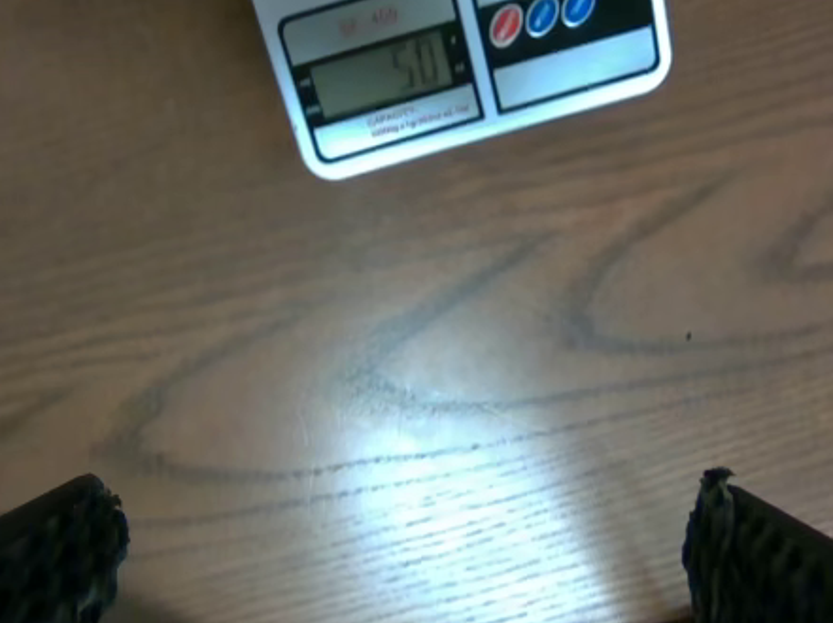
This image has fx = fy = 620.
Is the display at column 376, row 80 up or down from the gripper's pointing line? Move the gripper up.
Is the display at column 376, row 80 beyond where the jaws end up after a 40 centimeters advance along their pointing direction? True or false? False.
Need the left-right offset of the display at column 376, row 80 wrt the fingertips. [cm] Maybe 1.3 centimeters left.
